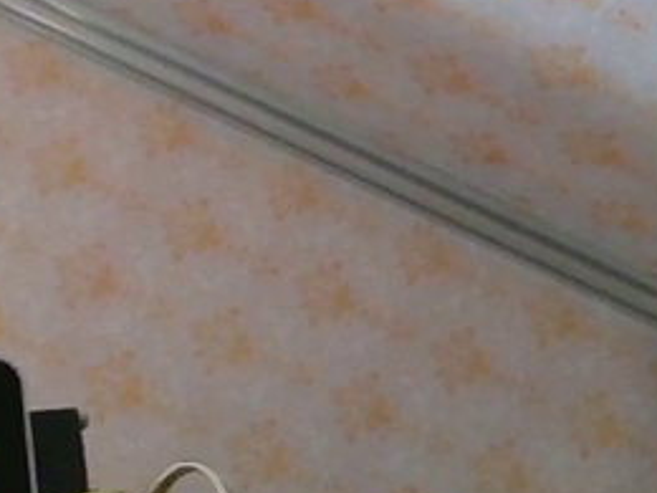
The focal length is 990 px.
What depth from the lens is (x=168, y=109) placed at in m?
0.825

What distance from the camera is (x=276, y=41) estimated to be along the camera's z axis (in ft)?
2.474

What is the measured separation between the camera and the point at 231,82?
0.818m

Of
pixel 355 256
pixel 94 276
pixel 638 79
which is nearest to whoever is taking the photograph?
pixel 638 79

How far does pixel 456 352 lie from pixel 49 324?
330 millimetres

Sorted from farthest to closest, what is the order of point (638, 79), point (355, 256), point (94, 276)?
1. point (355, 256)
2. point (94, 276)
3. point (638, 79)

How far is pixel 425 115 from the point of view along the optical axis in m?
0.773

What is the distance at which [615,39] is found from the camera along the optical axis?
2.001 ft

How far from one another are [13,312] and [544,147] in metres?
0.423

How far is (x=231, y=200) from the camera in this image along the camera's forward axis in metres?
0.817

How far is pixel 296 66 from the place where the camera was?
2.553 ft

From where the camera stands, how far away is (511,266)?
2.836 ft

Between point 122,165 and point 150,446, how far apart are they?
0.226 meters

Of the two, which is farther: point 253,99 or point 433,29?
point 253,99

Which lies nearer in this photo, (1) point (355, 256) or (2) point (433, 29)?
(2) point (433, 29)

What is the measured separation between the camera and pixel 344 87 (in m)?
0.776

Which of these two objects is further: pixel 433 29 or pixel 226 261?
pixel 226 261

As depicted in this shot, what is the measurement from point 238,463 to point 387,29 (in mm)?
346

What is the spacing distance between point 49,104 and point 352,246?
0.915ft

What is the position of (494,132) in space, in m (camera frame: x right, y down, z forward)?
(0.125, -0.087, 0.758)

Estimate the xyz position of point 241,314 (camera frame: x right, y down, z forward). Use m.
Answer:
(-0.071, 0.054, 0.796)

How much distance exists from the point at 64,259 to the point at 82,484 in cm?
57.0

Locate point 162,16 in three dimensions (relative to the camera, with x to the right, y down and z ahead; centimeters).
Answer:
(-13.4, -18.6, 78.1)
